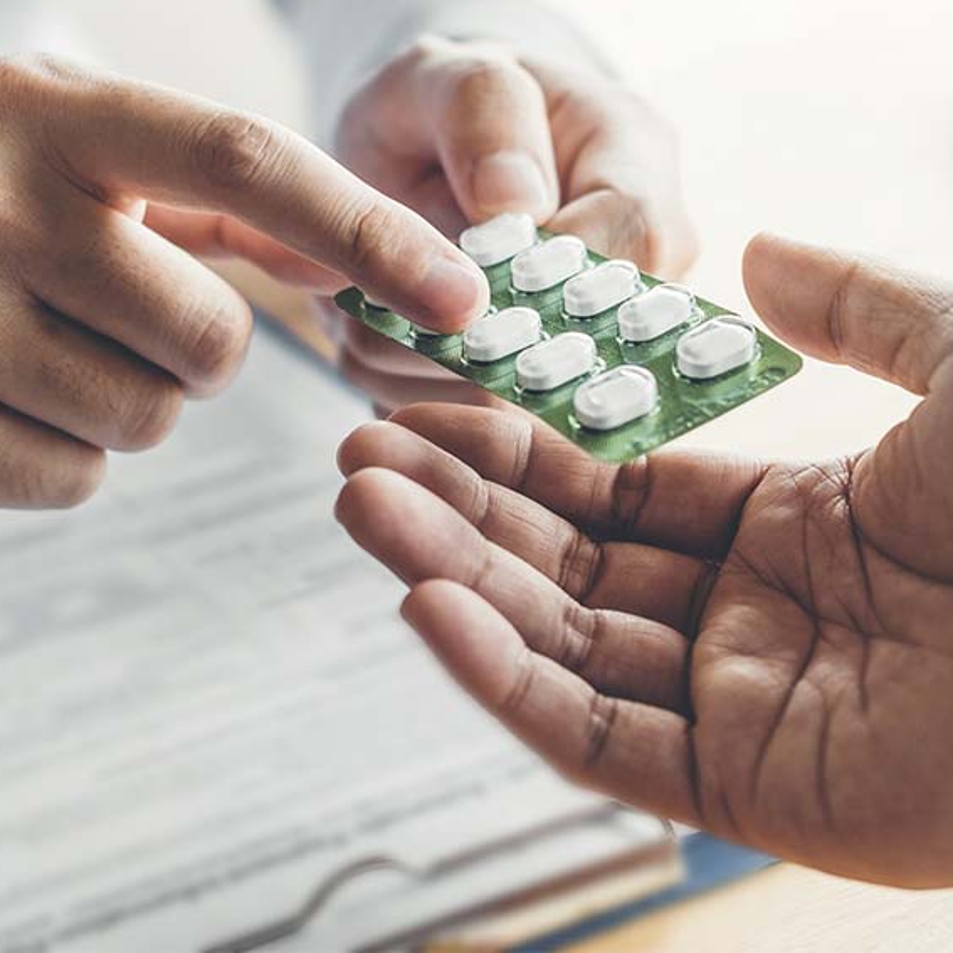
Prompt: Could you estimate how far the blister pack is from the camera? Answer in mm. Use a full sentence.
Response: Relative to the camera, the blister pack sits at a depth of 606 mm.

Prompt: Is the spot at (552, 708) nearer the camera than the spot at (150, 622), or is it the reverse? Use a full sentence.
Response: Of the spot at (552, 708) and the spot at (150, 622), the shallower in depth is the spot at (552, 708).

Prompt: What is the true 3D distance from the blister pack at (594, 340) to the spot at (552, 708)? Answer in mm. Use a full sentence.
Response: The straight-line distance between the blister pack at (594, 340) and the spot at (552, 708) is 94 mm.

Prompt: Camera distance of the spot at (720, 730)? Answer in mm. Use a full sentence.
Response: From where the picture was taken, the spot at (720, 730) is about 549 mm away.

Prompt: Tell me the distance from the viewpoint to the spot at (810, 642). Answer in mm. Use a full sentence.
Response: Along the camera's viewing axis, the spot at (810, 642) is 574 mm out.

Prompt: how far the spot at (720, 730) from the spot at (150, 622)
Answer in mm. Use a full sentence.
Response: The real-world distance between the spot at (720, 730) and the spot at (150, 622) is approximately 157 mm.

